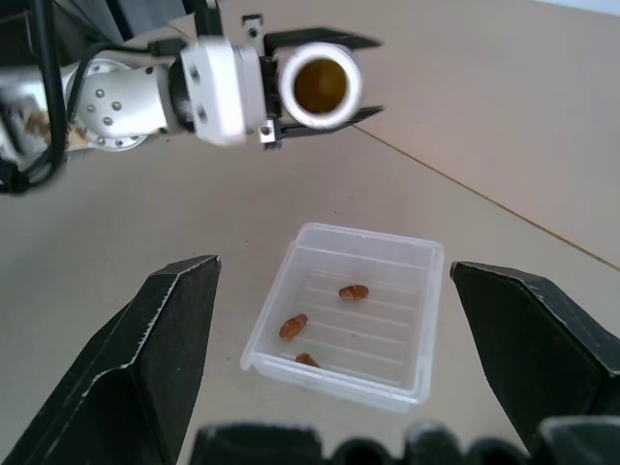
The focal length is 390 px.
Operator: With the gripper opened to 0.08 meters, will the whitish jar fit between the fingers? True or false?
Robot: true
